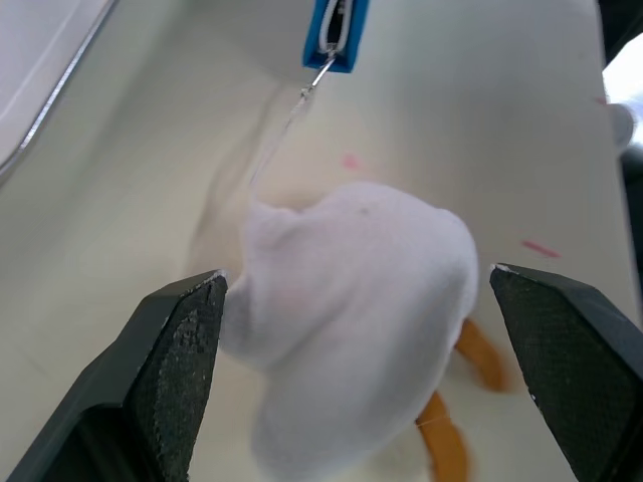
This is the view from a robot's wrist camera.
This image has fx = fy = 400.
checking depth order, the point at (96,127) or the point at (130,321) nearer the camera? The point at (130,321)
checking depth order, the point at (512,290) or the point at (389,84) nearer the camera? The point at (512,290)
checking depth order, the point at (344,64) or the point at (277,420) nearer the camera? The point at (277,420)
